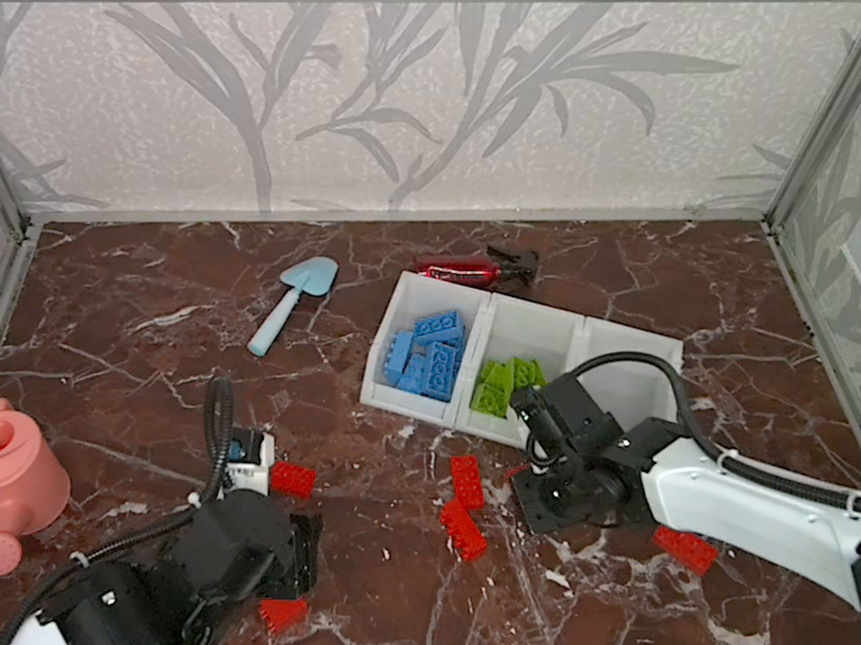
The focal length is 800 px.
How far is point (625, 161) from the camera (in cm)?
120.5
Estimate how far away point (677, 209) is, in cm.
127.6
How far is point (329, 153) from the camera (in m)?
1.181
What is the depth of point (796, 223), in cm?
124.5
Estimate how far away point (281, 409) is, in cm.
102.0
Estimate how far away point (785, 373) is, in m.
1.059
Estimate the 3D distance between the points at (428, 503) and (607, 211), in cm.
59.0
